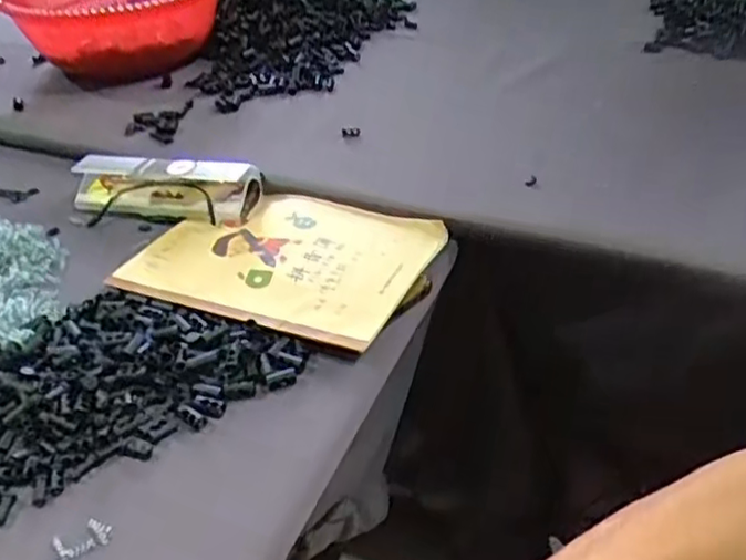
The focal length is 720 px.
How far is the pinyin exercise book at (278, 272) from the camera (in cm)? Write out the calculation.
Edges: (108, 282), (448, 233)
Actual size ≈ 25.2 cm
Apparent size = √((448 − 108)² + (282 − 233)²) = 344 px
Depth = focal length × actual size ÷ apparent size = 720 × 25.2 ÷ 344 = 52.7 cm
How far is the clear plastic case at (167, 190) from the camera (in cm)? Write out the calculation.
Edges: (71, 172), (264, 183)
Actual size ≈ 15.5 cm
Apparent size = √((264 − 71)² + (183 − 172)²) = 193 px
Depth = focal length × actual size ÷ apparent size = 720 × 15.5 ÷ 193 = 57.8 cm
